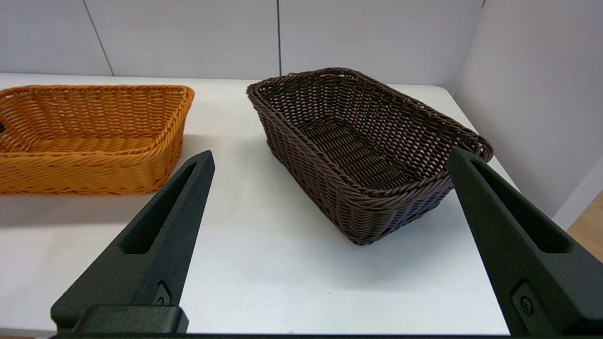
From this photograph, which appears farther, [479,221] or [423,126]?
[423,126]

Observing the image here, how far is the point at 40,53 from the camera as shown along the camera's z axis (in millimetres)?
674

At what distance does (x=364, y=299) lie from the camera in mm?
280

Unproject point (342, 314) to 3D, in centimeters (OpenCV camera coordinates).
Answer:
(3.6, 12.8, 26.9)

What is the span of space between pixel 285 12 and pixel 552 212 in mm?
537

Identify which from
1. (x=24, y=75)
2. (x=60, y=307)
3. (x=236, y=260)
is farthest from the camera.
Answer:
(x=24, y=75)

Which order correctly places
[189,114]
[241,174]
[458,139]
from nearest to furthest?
1. [458,139]
2. [241,174]
3. [189,114]

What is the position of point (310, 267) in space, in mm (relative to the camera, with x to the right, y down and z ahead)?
(9, 97, 306)

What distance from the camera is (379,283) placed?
0.292 m

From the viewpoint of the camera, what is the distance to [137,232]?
0.083m

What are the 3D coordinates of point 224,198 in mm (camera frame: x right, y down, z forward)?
(-98, 35, 384)

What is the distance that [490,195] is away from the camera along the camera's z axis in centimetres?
9.3

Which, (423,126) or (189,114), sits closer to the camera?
(423,126)

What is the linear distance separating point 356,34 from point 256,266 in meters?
0.487

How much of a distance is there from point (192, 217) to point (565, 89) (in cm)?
46.7

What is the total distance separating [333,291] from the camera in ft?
0.939

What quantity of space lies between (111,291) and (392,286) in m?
0.271

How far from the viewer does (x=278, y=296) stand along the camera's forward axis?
0.282m

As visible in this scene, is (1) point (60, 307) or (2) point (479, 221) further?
(2) point (479, 221)

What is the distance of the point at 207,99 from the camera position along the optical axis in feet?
1.972

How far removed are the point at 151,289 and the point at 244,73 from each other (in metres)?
0.647

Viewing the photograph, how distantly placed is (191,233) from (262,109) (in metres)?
0.300

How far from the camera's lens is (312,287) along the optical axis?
0.290m
